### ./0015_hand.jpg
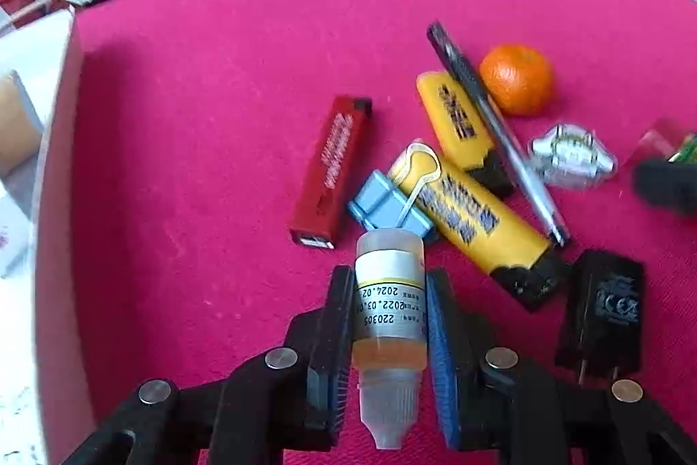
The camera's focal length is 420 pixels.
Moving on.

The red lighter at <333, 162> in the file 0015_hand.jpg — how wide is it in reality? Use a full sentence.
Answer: The red lighter at <333, 162> in the file 0015_hand.jpg is roughly 2.0 centimeters across.
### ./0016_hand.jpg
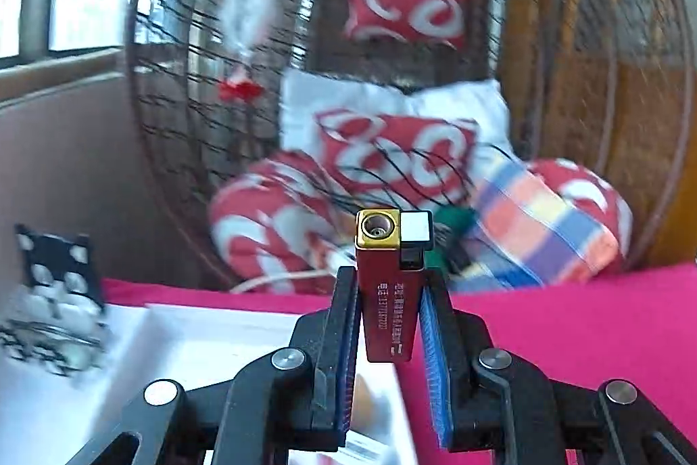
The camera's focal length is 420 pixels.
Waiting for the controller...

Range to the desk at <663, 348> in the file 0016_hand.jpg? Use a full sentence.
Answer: The depth of the desk at <663, 348> in the file 0016_hand.jpg is 43.1 centimeters.
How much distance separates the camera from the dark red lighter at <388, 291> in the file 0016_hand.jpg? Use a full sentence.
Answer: The distance from the camera to the dark red lighter at <388, 291> in the file 0016_hand.jpg is 11.0 centimeters.
